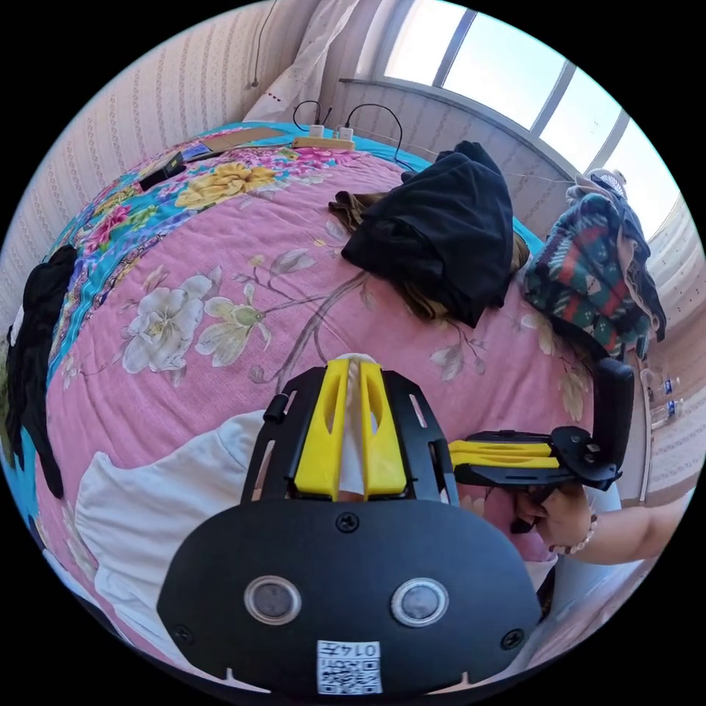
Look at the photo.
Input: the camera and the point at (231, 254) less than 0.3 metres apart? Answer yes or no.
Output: yes
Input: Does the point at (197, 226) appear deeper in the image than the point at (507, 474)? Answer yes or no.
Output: yes
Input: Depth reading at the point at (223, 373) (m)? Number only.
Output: 0.142
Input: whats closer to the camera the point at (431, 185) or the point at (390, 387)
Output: point at (390, 387)
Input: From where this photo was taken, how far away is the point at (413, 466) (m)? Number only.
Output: 0.065
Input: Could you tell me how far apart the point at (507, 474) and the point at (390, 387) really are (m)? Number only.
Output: 0.100
